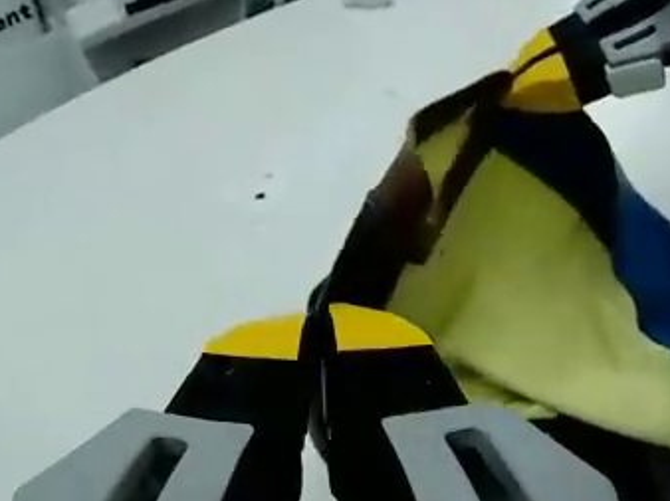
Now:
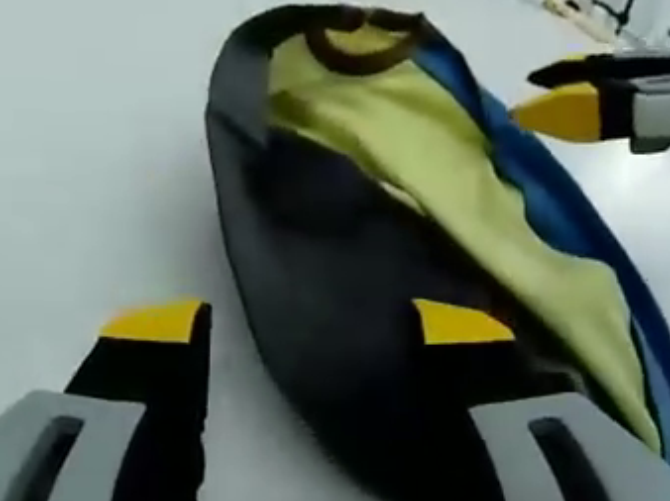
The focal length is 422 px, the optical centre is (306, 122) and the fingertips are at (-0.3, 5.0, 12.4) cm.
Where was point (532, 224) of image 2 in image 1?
[647, 331]
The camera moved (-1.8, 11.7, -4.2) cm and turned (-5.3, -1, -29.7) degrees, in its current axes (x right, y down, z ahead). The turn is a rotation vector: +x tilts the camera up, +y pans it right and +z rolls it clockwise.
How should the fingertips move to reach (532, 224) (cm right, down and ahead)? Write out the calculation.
Same point in image 1: (647, 331)
Lens distortion: too large to triangulate
Depth ≈ 22.5 cm
Right of the camera ≈ 13.7 cm
Down from the camera ≈ 6.2 cm
Offset = (right, down, depth) - fingertips = (13.7, 6.2, 22.5) - (-0.3, 5.0, 12.4) = (14.0, 1.2, 10.1) cm
Would the fingertips close on that exact spot? no
